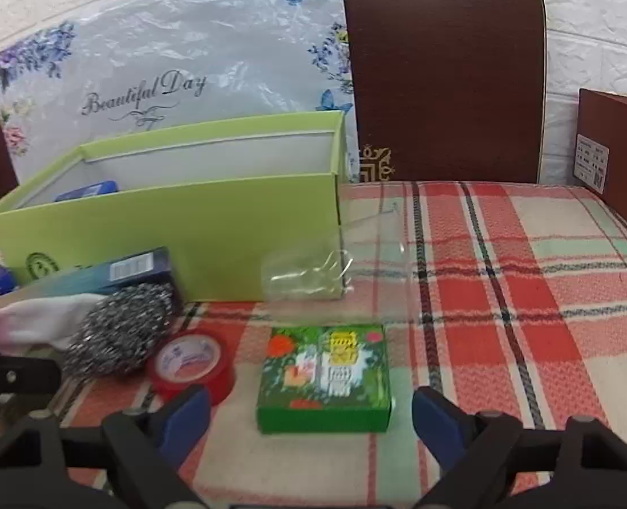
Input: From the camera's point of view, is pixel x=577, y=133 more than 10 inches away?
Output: yes
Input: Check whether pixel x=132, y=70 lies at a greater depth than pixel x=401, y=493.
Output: yes
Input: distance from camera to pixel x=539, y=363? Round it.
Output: 8 inches
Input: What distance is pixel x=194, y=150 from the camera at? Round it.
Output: 15 inches
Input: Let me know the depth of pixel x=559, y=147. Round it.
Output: 17 inches
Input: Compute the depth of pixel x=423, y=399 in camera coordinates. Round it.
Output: 4 inches
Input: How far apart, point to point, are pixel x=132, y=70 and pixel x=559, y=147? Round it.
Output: 20 inches
